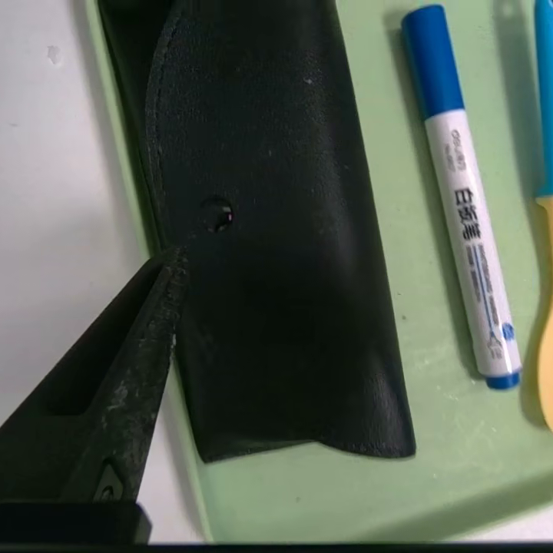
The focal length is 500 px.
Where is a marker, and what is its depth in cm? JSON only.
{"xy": [422, 25], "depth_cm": 18.2}
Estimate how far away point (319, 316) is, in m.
0.152
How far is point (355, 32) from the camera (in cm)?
18.7
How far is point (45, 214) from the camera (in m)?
0.166
